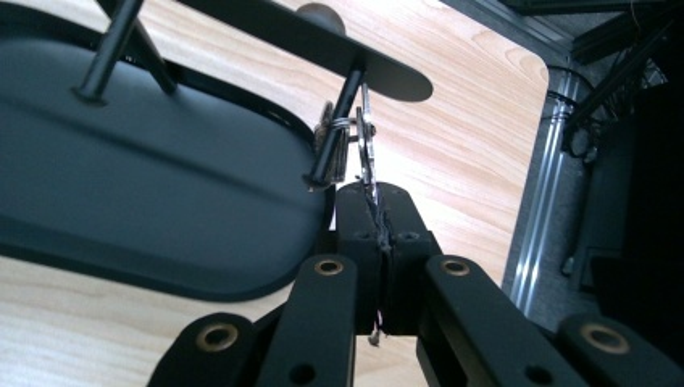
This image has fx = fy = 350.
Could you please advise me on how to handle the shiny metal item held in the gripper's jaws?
Please keep a steady grip on it and move it slowly so that it doesn't snag on the black post beside it.

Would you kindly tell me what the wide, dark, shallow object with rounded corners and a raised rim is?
It appears to be a black tray, which forms the base of a stand with upright posts.

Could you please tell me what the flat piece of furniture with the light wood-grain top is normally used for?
It is normally used as a surface to put things on or work at.

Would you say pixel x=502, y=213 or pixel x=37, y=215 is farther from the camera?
pixel x=502, y=213

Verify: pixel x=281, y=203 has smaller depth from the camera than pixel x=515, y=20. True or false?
true

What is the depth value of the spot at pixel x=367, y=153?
10.7 cm

